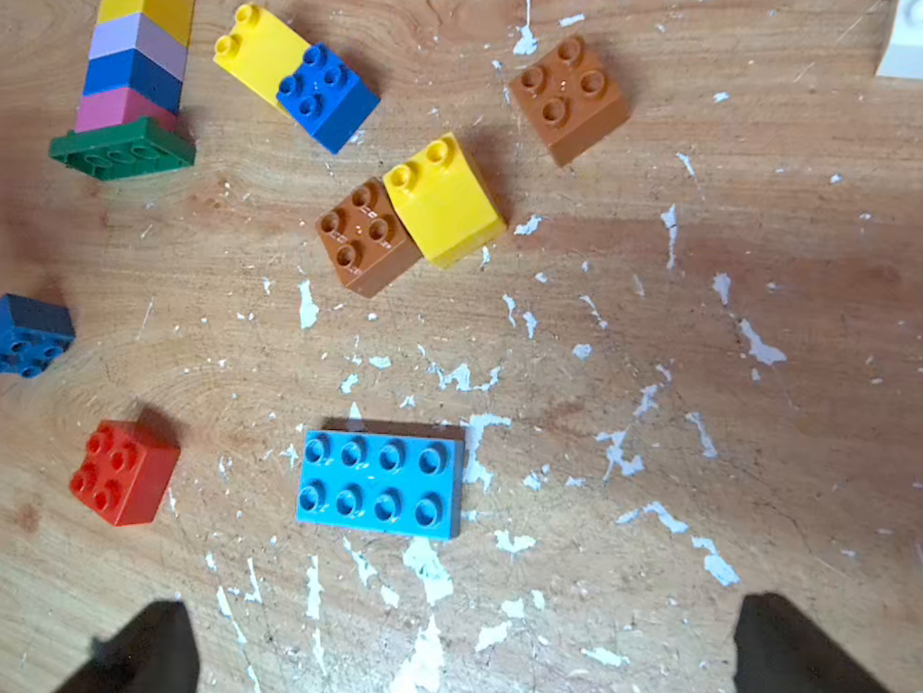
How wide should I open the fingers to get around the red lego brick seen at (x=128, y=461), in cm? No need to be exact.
4 centimeters.
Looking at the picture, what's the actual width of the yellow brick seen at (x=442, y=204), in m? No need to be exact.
0.03 meters.
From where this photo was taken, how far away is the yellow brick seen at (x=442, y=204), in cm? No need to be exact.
23 centimeters.
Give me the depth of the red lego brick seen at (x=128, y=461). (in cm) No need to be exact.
26 centimeters.
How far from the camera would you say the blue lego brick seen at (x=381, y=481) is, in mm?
229 millimeters.
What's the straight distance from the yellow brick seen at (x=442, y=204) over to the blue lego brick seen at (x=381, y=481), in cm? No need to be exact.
10 centimeters.
